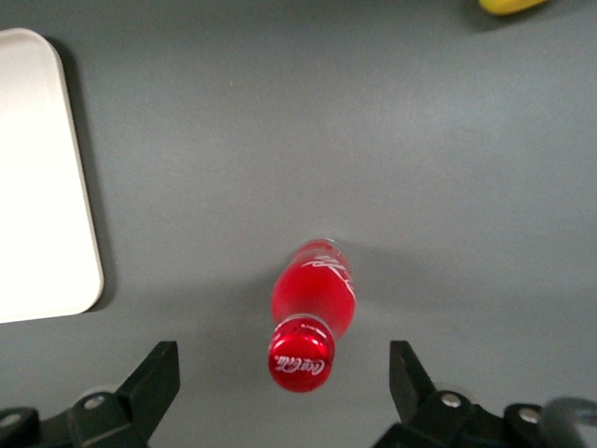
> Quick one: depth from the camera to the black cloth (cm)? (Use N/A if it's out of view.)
N/A
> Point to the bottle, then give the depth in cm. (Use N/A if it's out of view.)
x=313, y=303, 17.5 cm
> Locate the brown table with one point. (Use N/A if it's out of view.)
N/A
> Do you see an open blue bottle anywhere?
No.
